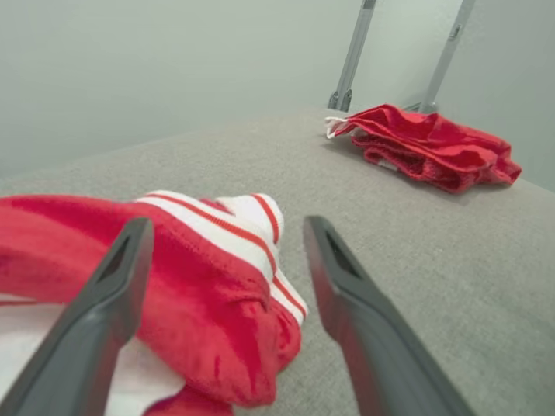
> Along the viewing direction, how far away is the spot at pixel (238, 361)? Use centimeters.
roughly 12.5 centimeters
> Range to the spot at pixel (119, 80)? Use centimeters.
roughly 63.3 centimeters
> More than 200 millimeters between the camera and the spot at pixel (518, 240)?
yes
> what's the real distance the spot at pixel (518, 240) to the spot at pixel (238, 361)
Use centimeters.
roughly 30.6 centimeters
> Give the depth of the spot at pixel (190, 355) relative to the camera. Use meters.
roughly 0.120 meters
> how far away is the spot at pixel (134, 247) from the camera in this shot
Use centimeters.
roughly 8.8 centimeters
